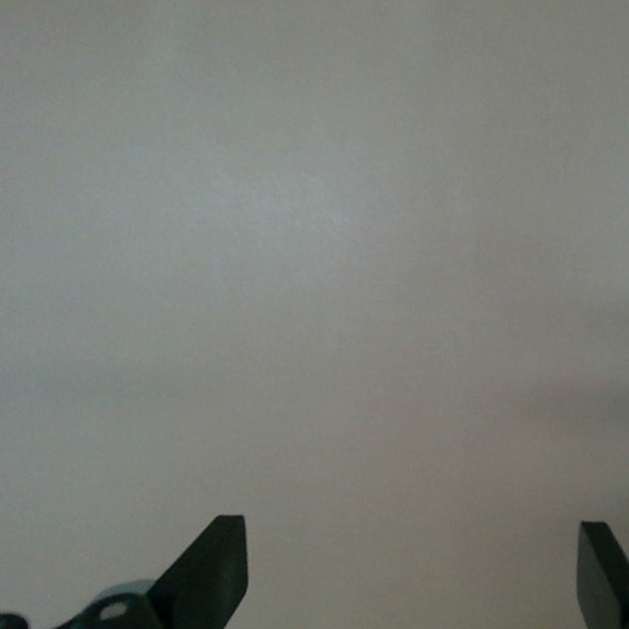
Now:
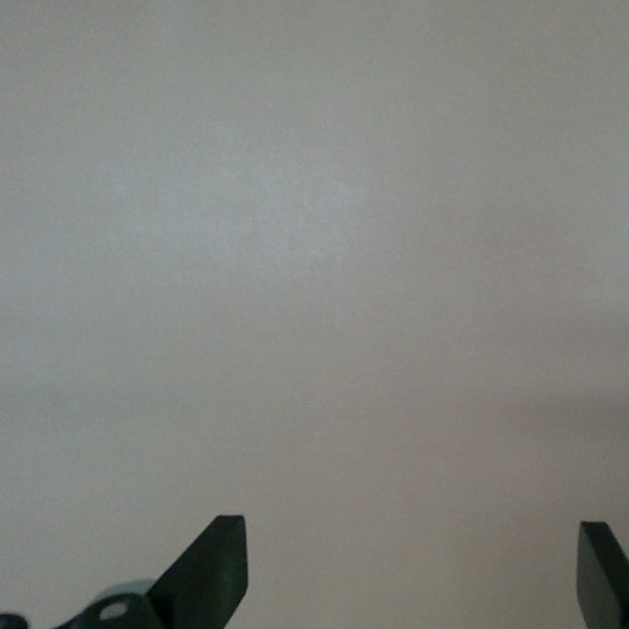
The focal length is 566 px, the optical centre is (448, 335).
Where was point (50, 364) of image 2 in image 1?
[38, 389]
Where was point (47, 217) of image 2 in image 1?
[36, 241]
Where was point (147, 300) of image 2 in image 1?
[137, 326]
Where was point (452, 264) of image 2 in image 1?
[446, 293]
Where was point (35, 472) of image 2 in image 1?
[23, 496]
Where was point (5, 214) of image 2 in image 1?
out of view
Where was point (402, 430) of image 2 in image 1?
[394, 460]
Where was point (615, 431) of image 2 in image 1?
[611, 465]
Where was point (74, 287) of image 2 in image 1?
[64, 311]
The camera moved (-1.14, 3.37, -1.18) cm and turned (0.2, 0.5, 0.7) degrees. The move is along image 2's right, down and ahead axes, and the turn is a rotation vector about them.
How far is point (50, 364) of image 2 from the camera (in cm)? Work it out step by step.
Same point in image 1: (38, 389)
Lens distortion: small
Corrected for the turn = (38, 389) rotated by (-0.2, -0.5, -0.7) degrees = (31, 396)
Shift in y = 396 - 364 = 32 px
Pixels from centre = 396 - 335 = 61 px
Depth = (focal length * move down - pixels from centre * move ahead) / shift = (566 * 3.37 - 61 * (-1.18)) / 32 = (1907.42 - (-71.98)) / 32 = 1979.4 / 32 = 61.9 cm
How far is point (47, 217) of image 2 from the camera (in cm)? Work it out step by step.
Same point in image 1: (36, 241)
Lens distortion: small
Corrected for the turn = (36, 241) rotated by (-0.2, -0.5, -0.7) degrees = (28, 248)
Shift in y = 248 - 217 = 31 px
Pixels from centre = 248 - 335 = -87 px
Depth = (focal length * move down - pixels from centre * move ahead) / shift = (566 * 3.37 - (-87) * (-1.18)) / 31 = (1907.42 - 102.66) / 31 = 1804.76 / 31 = 58.2 cm
